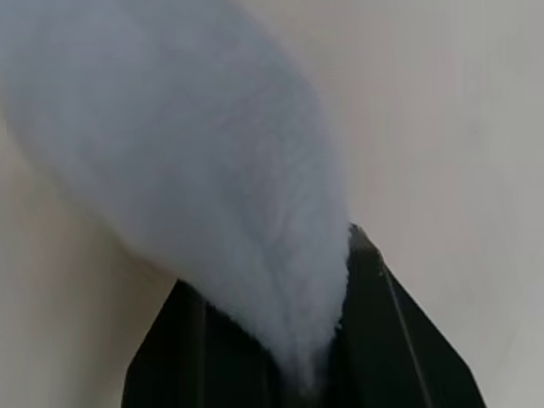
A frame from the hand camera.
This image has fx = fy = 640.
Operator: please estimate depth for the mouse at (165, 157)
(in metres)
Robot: 0.073 metres
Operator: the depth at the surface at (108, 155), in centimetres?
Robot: 7.5 centimetres
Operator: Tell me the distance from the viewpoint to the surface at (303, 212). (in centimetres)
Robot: 7.0 centimetres
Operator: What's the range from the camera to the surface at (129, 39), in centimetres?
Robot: 7.8 centimetres
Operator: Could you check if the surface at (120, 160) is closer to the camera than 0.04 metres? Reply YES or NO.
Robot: NO
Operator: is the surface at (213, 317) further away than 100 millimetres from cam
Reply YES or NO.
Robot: NO
